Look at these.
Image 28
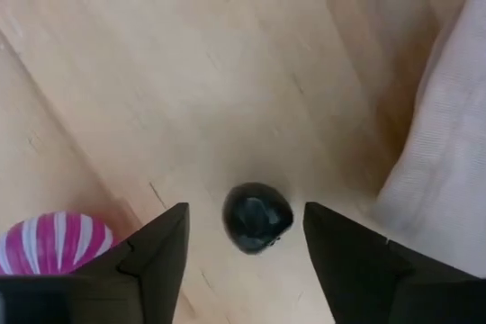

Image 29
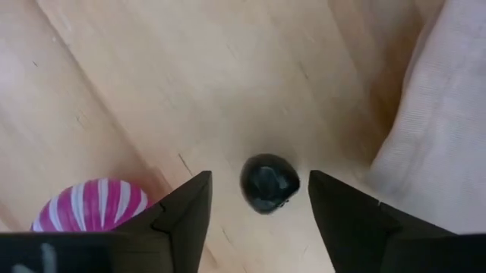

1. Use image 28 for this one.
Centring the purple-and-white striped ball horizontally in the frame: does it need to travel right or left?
Right.
